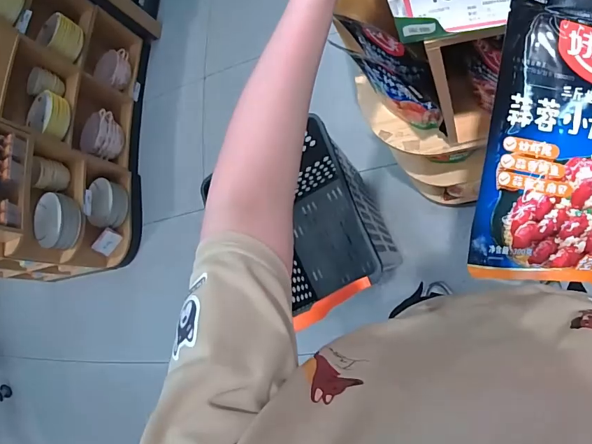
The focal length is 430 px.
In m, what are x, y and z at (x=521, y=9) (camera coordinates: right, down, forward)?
(0.170, -0.173, 0.279)

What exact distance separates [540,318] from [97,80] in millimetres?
2262

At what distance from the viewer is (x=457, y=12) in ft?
1.193

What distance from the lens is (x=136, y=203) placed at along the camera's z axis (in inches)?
79.35

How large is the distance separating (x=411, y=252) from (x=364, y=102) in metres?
0.734

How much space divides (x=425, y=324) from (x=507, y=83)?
9.35 inches

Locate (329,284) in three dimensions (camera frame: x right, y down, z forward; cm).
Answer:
(11.4, 21.9, 152.2)

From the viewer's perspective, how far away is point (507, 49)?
292 mm

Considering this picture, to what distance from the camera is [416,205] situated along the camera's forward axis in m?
1.461

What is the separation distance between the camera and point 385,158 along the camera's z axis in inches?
62.43

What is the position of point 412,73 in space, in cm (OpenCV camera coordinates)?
(17.8, -23.9, 64.2)

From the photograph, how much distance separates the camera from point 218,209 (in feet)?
1.047

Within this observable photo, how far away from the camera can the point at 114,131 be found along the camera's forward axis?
77.21 inches

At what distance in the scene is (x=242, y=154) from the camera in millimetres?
325

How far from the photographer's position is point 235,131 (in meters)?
0.328
